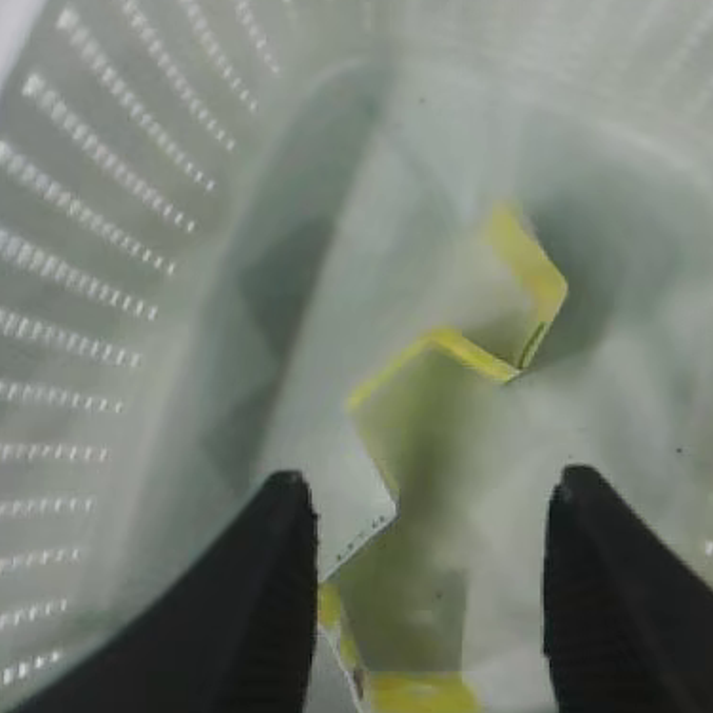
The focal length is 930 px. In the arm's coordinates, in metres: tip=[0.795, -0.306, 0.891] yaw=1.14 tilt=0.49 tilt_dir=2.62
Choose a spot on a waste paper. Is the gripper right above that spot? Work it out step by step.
Waste paper: at (440, 445)
Going straight down, the gripper lands at: (400, 436)
Offset right in the picture ≈ 0.009 m
Offset up in the picture ≈ -0.003 m
Picture right, in the arm's axes = (cos(yaw), sin(yaw)) = (cos(1.14), sin(1.14)) = (0.418, 0.909)
Picture up, in the arm's axes = (-sin(yaw), cos(yaw)) = (-0.909, 0.418)
Move = offset right × picture right + offset up × picture up = 0.009 × (0.418, 0.909) + (-0.003) × (-0.909, 0.418) = (0.006, 0.007) m
New position = tip + move = (0.795, -0.306) + (0.006, 0.007) = (0.801, -0.299) m
Distance to move = √(0.006² + 0.007²) = 0.009 m
Lined up (within 0.02 m)? 0.009 < 0.02, so yes
